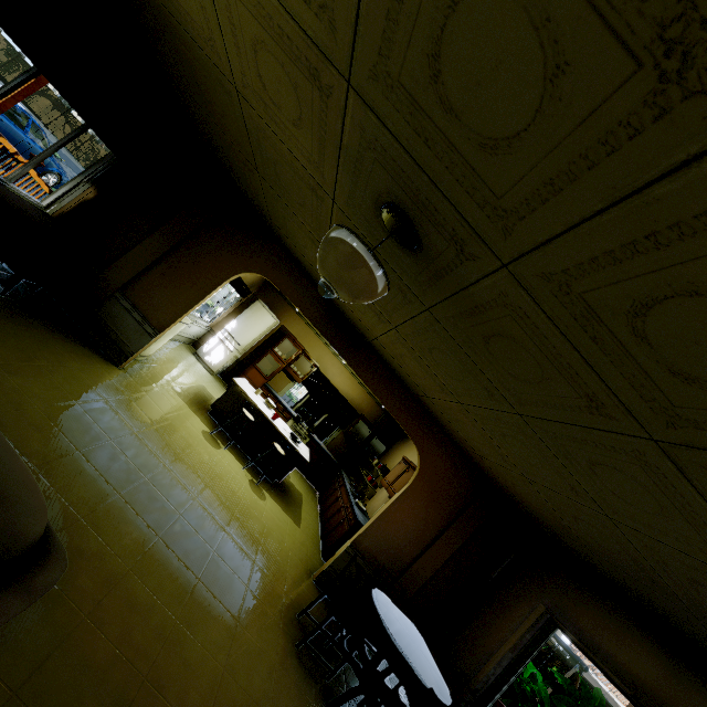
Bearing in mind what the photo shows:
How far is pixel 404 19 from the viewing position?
3.49 feet

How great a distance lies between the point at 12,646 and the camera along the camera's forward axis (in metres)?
1.67

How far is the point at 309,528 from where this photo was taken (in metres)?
6.53

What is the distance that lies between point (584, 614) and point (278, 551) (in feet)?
12.2

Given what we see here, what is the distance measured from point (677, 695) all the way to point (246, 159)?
6097 mm

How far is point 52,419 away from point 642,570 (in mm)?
5002

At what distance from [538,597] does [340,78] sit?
19.1 ft

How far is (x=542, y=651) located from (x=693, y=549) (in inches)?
588

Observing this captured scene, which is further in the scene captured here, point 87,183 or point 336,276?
point 87,183

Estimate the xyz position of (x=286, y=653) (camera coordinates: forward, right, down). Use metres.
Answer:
(3.31, -0.63, 2.81)

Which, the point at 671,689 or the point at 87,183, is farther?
the point at 87,183

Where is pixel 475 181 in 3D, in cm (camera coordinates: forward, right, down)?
(130, 45, -63)

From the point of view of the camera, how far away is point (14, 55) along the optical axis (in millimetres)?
28234

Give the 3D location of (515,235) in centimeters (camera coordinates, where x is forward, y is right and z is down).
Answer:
(133, 61, -44)

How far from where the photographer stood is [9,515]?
1178 mm

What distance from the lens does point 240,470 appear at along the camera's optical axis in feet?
19.0

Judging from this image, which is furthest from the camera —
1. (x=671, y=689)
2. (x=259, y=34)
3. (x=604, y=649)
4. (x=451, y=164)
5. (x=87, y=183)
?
(x=87, y=183)

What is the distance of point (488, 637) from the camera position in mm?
4590

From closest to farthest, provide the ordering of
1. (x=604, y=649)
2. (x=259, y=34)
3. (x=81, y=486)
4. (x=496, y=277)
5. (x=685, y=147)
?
(x=685, y=147)
(x=496, y=277)
(x=259, y=34)
(x=81, y=486)
(x=604, y=649)

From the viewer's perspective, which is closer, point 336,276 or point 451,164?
point 451,164

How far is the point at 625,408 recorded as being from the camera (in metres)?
1.54

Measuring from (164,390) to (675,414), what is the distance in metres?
6.03

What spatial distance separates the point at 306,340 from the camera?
1016cm
